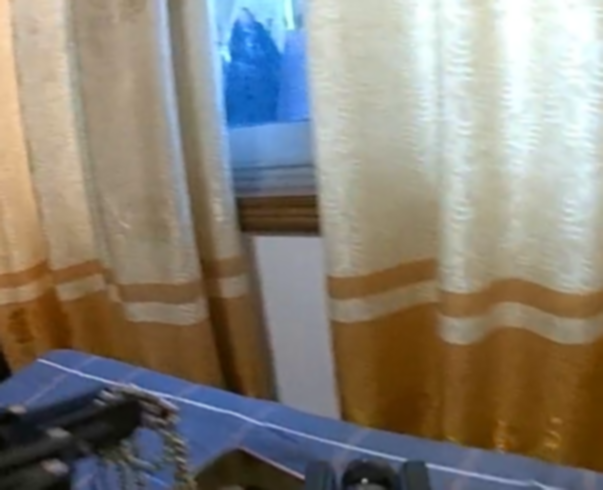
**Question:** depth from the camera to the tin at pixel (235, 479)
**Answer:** Roughly 13.3 in

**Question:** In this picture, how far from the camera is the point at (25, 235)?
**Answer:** Roughly 39.9 in

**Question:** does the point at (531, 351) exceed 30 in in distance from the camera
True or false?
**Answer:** False

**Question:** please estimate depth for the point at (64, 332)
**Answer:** Roughly 42.3 in

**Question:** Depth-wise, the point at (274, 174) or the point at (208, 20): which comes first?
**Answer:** The point at (208, 20)

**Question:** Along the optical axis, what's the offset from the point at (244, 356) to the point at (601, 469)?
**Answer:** Roughly -9.2 in

